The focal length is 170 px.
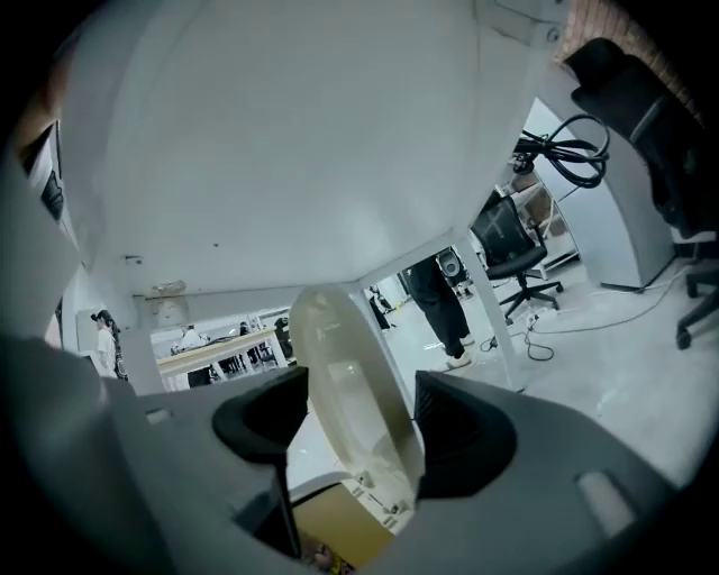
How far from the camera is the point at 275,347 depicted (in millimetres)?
1200

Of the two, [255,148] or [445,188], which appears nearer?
[255,148]

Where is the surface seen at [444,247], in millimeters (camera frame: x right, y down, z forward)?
(326, -157, 626)

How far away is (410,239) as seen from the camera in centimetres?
52.0

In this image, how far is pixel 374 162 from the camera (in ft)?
0.545

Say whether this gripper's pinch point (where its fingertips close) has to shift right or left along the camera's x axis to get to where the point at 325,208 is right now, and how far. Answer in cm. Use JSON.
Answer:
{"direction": "left", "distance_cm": 4.2}

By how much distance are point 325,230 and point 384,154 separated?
0.148 metres

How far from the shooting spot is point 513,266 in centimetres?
100.9

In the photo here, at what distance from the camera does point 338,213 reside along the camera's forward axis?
23.9 centimetres

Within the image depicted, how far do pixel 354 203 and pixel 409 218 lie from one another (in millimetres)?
174

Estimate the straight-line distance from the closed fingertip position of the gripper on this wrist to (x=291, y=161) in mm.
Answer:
175

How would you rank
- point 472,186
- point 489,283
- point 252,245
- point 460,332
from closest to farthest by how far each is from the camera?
point 252,245
point 472,186
point 489,283
point 460,332

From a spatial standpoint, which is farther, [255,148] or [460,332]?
[460,332]

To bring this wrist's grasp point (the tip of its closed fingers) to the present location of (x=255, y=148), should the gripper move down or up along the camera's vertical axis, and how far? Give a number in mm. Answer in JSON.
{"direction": "up", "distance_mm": 161}

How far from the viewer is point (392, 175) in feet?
0.655

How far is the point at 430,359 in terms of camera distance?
1.263 meters

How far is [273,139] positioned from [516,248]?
6.095 ft

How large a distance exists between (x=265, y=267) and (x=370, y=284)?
529 millimetres

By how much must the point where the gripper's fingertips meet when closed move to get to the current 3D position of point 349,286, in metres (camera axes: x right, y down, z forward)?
(-0.045, -0.054, 0.630)

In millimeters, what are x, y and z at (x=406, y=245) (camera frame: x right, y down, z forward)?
(152, -144, 566)

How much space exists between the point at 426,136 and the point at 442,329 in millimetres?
1100

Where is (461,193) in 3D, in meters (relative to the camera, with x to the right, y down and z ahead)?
(0.221, -0.209, 0.319)

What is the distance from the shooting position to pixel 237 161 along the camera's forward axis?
0.098m

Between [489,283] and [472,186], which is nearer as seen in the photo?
[472,186]

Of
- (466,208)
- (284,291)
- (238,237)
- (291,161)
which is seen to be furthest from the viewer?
(284,291)

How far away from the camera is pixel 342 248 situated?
36.6 cm

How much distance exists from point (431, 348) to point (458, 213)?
1.374 metres
